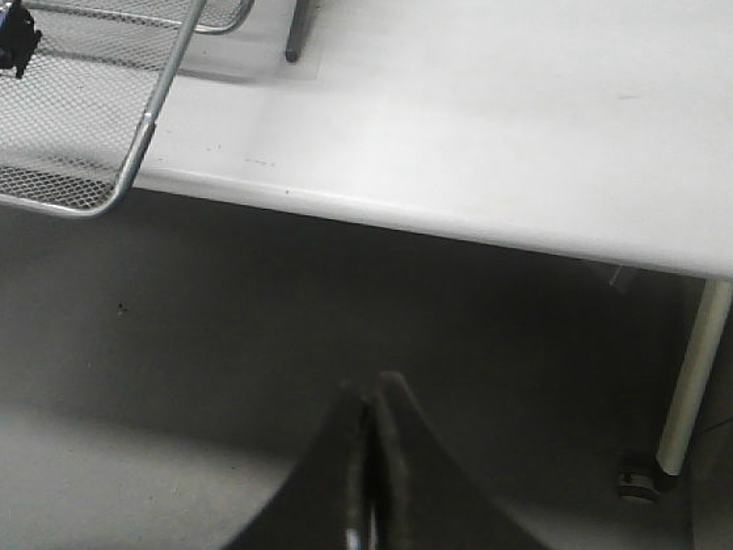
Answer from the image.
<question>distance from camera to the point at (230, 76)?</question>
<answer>approximately 46.5 cm</answer>
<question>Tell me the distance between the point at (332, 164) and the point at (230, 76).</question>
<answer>approximately 10.7 cm</answer>
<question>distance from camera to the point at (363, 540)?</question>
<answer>approximately 6.9 cm</answer>
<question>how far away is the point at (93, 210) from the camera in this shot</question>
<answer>approximately 30.7 cm</answer>
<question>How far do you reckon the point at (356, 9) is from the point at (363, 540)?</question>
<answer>approximately 48.5 cm</answer>
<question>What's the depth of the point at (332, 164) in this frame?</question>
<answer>approximately 43.4 cm</answer>
